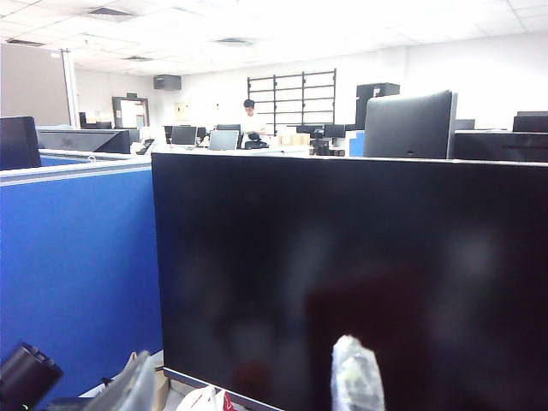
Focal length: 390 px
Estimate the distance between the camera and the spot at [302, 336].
0.503 metres.

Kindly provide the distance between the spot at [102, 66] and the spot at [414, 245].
7.220 metres.

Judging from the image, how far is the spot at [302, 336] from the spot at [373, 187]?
0.217 metres.

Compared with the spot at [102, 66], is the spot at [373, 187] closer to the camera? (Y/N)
Y.

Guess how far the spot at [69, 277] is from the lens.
0.750 metres.

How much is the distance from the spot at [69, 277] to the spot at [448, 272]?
0.675 metres.

